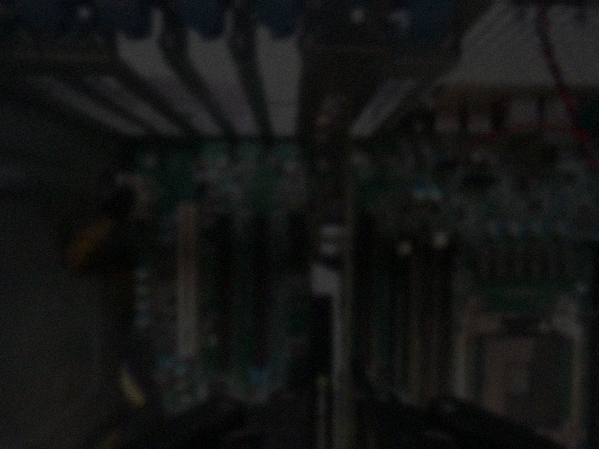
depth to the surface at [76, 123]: 0.169 meters
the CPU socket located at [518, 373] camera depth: 0.221 meters
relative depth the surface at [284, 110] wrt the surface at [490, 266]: -0.053 meters
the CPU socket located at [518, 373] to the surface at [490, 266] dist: 0.069 meters
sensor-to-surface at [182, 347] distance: 0.204 meters
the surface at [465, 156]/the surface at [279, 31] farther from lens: The surface at [465, 156]
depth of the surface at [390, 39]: 0.105 meters
